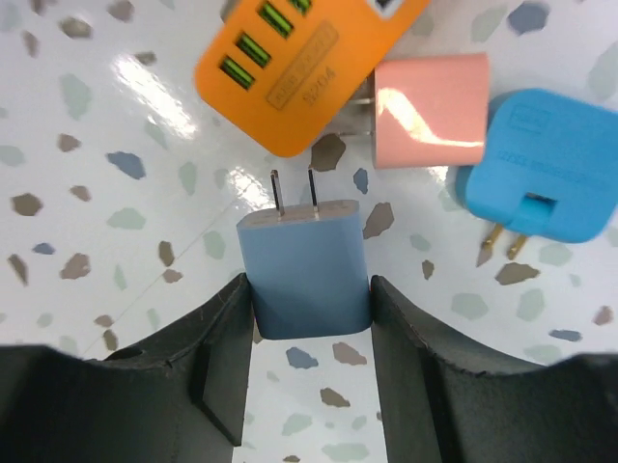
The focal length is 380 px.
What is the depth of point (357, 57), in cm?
13.4
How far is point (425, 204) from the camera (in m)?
0.180
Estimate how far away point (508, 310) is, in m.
0.194
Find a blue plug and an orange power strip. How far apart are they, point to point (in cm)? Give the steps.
Blue plug: pixel (544, 180), depth: about 15.8 cm
Orange power strip: pixel (286, 62), depth: about 13.3 cm
Gap across the image: about 11.2 cm
Depth gap = 15.8 - 13.3 = 2.5 cm
Straight-line distance = sqrt(gap across the image^2 + depth gap^2) = sqrt(11.2^2 + 2.5^2) = 11.5 cm
